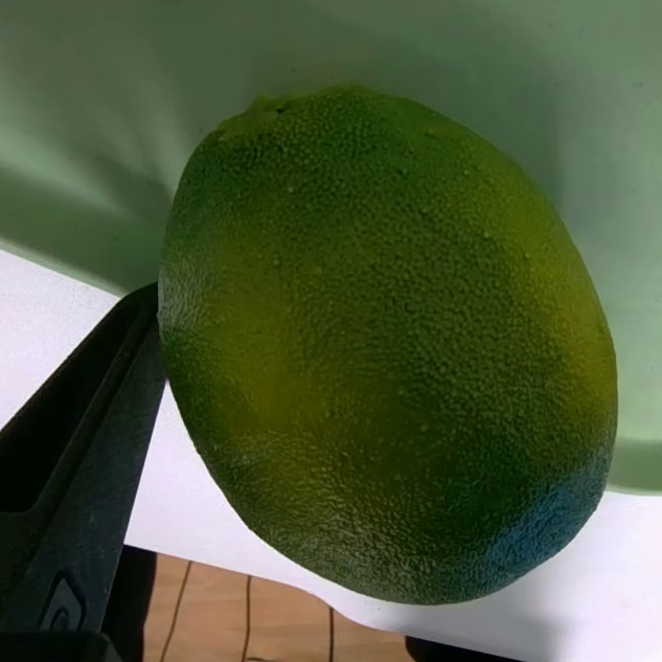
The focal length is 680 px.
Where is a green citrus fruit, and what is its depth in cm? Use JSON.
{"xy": [385, 344], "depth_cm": 7.6}
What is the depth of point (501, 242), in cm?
7.7
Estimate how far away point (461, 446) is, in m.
0.08
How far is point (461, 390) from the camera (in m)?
0.08
